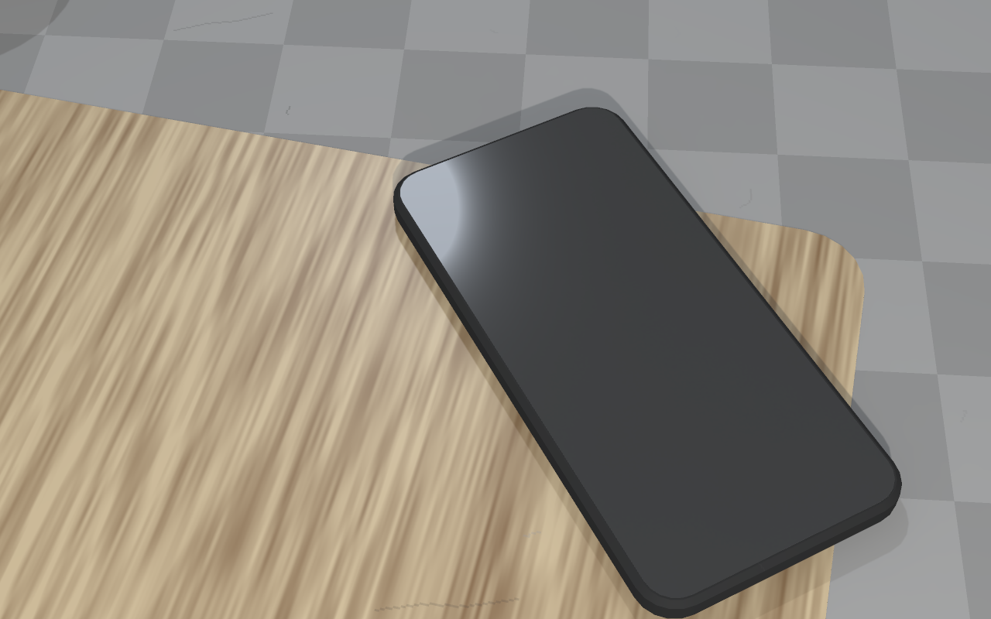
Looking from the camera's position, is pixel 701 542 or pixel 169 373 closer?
pixel 701 542

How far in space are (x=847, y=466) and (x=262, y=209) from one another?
0.17 meters

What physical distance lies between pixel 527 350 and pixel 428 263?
1.62 inches

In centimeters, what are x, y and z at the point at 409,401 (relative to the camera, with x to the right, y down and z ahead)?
(-2.2, 2.4, 38.1)

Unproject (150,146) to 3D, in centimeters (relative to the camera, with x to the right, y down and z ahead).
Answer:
(-10.0, -4.7, 43.5)

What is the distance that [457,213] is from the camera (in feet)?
1.34

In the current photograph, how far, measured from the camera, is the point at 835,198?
421mm

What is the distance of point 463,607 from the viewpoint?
0.35m

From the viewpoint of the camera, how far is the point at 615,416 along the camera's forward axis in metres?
0.37

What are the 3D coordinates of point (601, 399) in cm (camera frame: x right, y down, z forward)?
(2.6, 2.2, 37.1)

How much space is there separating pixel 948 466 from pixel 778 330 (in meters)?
0.05

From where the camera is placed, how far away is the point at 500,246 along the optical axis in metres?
0.40

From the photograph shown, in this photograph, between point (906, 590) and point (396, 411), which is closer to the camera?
point (906, 590)

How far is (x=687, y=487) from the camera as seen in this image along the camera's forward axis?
1.166 ft

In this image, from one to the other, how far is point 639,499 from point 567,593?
0.091 ft

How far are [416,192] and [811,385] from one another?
12.0 cm

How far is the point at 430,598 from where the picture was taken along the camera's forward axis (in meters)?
0.35

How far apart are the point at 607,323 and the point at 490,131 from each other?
83 mm

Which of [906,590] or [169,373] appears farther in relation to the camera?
[169,373]

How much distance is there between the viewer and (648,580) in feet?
1.12

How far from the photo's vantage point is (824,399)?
0.37 metres
